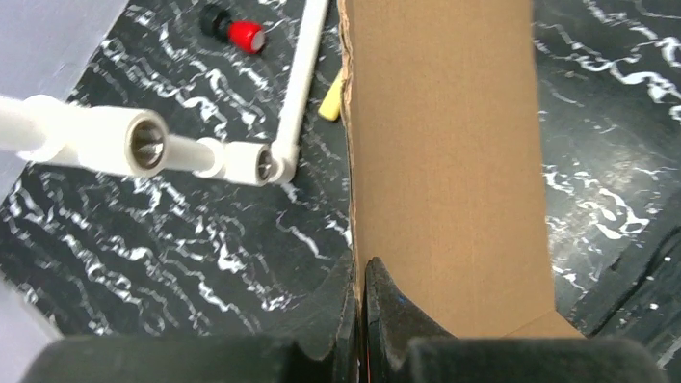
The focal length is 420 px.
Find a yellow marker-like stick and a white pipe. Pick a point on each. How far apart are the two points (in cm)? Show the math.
Yellow marker-like stick: at (329, 107), depth ≈ 49.9 cm
White pipe: at (3, 130), depth ≈ 18.8 cm
Gap in the image plane ≈ 14.9 cm
Depth gap = 49.9 - 18.8 = 31.1 cm
Straight-line distance = √(gap in the image plane² + depth gap²) = √(14.9² + 31.1²) = 34.5 cm
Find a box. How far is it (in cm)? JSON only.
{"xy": [440, 104], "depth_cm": 20.2}
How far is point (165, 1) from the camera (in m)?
0.566
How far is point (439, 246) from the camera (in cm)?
19.6
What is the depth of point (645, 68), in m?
0.444
